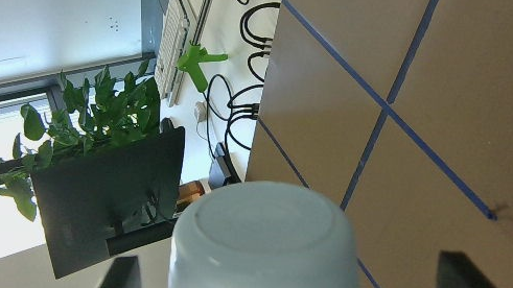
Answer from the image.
Euclidean distance to the white cup from fingertips: 3.1 cm
